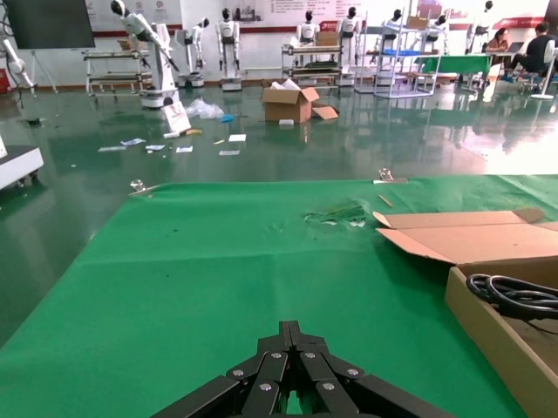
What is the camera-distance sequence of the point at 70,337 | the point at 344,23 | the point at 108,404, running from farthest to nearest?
the point at 344,23 → the point at 70,337 → the point at 108,404

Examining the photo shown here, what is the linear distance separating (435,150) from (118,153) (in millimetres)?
2962

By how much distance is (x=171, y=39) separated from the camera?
16.823 ft

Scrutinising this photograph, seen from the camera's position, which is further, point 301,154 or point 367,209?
point 301,154

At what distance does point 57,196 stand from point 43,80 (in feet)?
13.665

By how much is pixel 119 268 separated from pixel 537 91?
6274 mm

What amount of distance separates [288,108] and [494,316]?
381.6 cm

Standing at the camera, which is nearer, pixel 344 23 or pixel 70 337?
pixel 70 337

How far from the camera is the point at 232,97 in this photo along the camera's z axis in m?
5.219

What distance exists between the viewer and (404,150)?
319.0 centimetres

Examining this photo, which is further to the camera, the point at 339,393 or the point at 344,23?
the point at 344,23

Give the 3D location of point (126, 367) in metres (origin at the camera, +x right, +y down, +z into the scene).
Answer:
(-0.150, 0.160, 0.339)

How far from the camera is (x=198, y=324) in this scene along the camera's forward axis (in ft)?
1.288

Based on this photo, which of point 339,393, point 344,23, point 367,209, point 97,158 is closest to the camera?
point 339,393

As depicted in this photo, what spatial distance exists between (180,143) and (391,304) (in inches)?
133.73

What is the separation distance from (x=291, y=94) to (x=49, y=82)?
4.154 meters

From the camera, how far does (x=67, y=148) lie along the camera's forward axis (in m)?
3.290

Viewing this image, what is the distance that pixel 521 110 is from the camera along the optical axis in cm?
434.1

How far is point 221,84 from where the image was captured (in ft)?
18.515

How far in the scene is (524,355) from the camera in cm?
28.2

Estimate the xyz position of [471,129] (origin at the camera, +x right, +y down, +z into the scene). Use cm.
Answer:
(213.0, -85.5, 371.4)

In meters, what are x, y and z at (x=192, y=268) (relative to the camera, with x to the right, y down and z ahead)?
(-0.121, 0.088, 0.489)

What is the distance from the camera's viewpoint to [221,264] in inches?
19.54
